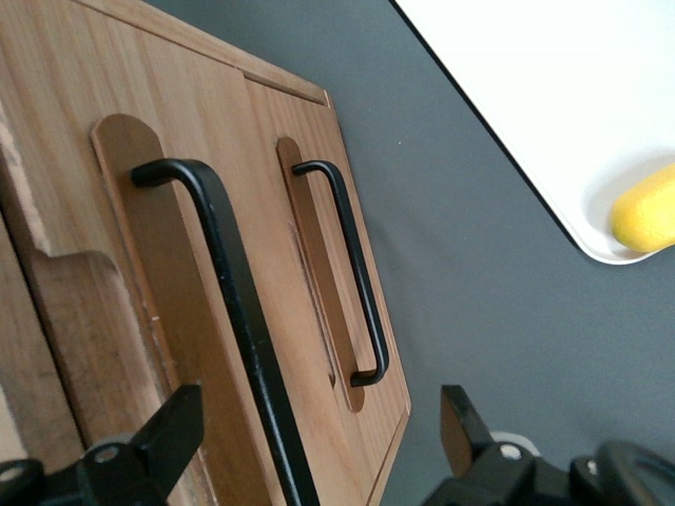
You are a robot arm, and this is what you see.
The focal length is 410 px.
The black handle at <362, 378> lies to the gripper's right.
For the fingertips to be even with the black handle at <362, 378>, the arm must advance 13.8 centimeters.
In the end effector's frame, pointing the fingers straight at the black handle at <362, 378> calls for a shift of 2.3 centimeters right and 5.7 centimeters down.
